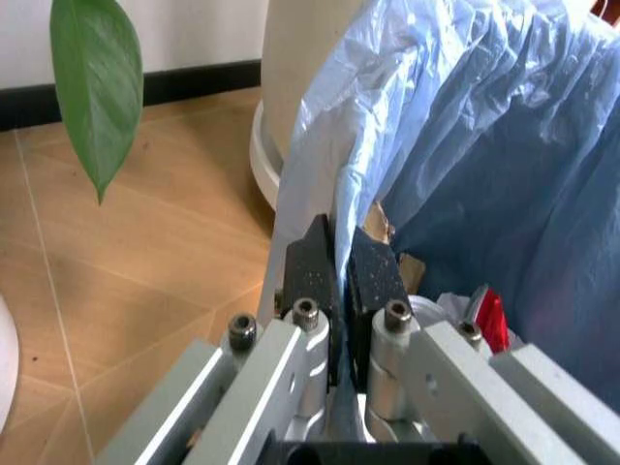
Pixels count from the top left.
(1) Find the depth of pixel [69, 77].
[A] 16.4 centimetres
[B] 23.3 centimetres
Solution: A
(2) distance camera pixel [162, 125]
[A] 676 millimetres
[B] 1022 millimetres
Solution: A
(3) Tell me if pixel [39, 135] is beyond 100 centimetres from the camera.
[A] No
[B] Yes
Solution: A
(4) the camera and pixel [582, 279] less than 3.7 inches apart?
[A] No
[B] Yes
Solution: A
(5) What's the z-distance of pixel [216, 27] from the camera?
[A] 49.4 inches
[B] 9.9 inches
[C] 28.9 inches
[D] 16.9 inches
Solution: C
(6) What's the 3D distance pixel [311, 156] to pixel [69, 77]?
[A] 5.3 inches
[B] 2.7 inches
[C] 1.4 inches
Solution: A
